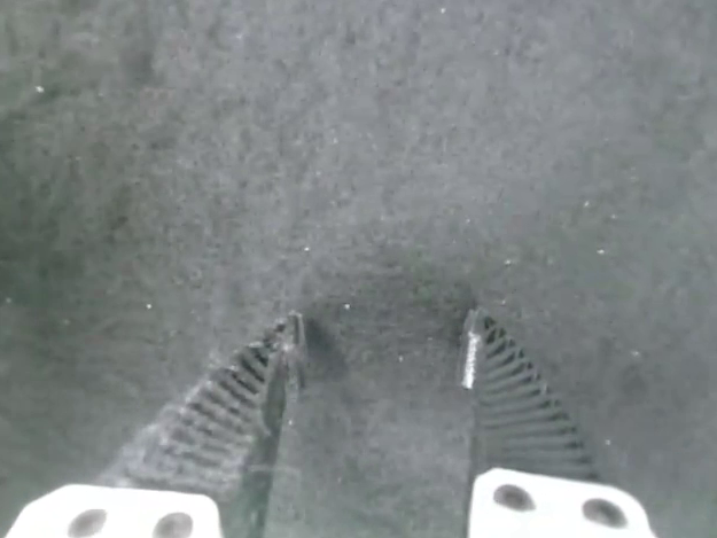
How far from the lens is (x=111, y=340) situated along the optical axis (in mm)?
126

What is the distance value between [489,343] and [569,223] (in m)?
0.033

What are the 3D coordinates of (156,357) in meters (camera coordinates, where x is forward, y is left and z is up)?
(0.126, 0.049, -0.021)

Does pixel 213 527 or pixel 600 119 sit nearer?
pixel 213 527

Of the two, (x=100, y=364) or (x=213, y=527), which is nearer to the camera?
(x=213, y=527)

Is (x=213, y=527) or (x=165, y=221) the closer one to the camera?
(x=213, y=527)

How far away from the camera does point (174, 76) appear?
112 millimetres

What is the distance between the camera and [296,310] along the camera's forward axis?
4.82 inches

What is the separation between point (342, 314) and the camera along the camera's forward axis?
4.81 inches

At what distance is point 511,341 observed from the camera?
110 millimetres

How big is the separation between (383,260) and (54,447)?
9.6cm

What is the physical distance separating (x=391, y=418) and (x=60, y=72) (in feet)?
0.356

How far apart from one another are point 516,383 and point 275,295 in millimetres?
56

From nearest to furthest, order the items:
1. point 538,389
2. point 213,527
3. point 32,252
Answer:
point 213,527, point 538,389, point 32,252

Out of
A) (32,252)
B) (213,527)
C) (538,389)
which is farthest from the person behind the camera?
(32,252)

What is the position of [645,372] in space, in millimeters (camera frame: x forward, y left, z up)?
(123, -67, -24)

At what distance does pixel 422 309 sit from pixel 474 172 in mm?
33

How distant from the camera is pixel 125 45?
111 mm

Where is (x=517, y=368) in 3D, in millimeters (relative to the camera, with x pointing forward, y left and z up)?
(104, -31, -20)

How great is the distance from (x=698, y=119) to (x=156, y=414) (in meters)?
0.141

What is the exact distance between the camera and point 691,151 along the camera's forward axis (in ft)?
0.370

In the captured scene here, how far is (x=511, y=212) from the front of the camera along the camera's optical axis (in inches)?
4.57

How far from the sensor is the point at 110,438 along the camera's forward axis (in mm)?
131
